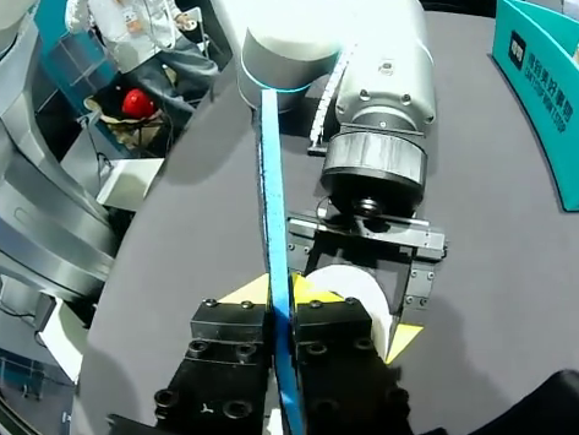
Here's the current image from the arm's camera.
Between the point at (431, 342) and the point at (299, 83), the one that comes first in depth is the point at (431, 342).
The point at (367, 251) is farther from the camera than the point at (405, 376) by 3 inches.
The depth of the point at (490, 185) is 9 inches.
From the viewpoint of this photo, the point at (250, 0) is 10 inches away.
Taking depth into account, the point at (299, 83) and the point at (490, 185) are 10 inches apart.
